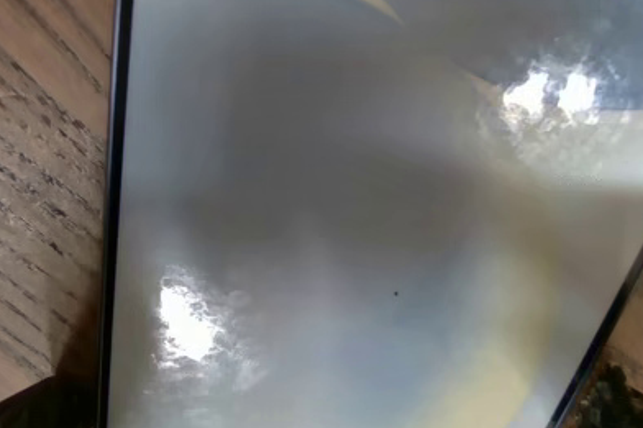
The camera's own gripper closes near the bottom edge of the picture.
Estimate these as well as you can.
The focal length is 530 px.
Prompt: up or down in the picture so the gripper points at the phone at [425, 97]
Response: Up, in the camera frame.

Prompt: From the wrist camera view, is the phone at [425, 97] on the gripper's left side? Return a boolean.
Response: False

